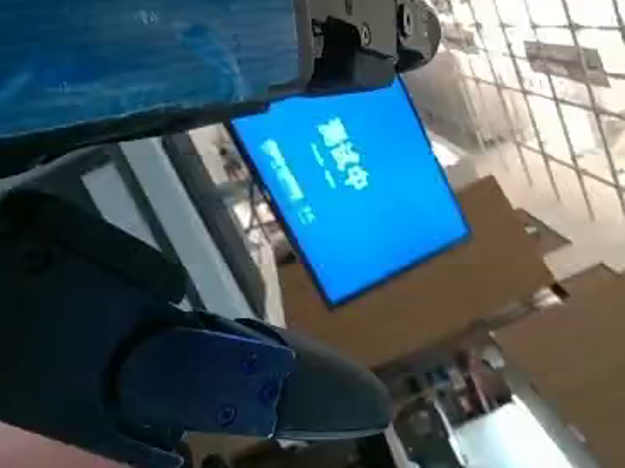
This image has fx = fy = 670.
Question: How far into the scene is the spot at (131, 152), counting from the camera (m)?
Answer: 1.046

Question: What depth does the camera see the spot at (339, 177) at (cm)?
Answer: 134.5

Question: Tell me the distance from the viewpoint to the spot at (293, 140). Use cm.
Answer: 129.0

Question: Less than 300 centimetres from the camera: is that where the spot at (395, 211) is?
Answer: Yes.

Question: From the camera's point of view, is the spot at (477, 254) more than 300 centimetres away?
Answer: Yes.

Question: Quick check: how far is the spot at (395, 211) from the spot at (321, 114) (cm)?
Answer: 26.7

